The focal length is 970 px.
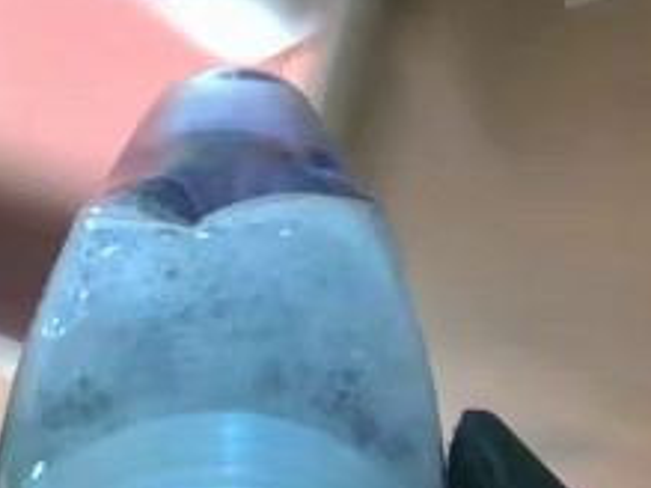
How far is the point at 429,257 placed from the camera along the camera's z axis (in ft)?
1.246

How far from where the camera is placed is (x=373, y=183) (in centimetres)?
38.3

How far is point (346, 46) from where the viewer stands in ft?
1.137

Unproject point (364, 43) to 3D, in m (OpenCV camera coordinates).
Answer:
(0.015, -0.080, 0.382)

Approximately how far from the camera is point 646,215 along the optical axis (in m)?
0.370

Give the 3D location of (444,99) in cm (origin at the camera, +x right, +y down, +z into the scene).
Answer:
(4.5, -5.7, 37.9)

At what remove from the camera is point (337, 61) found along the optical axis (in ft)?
1.101

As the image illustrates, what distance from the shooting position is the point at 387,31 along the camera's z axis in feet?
1.252

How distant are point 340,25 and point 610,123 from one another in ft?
0.397

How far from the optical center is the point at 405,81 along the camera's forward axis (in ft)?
1.250

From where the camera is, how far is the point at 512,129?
1.233 ft

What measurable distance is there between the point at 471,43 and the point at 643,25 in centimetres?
6.3

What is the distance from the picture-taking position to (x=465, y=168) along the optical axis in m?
0.378

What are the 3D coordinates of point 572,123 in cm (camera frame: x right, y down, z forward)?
(9.2, -4.6, 37.3)

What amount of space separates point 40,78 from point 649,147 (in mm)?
246
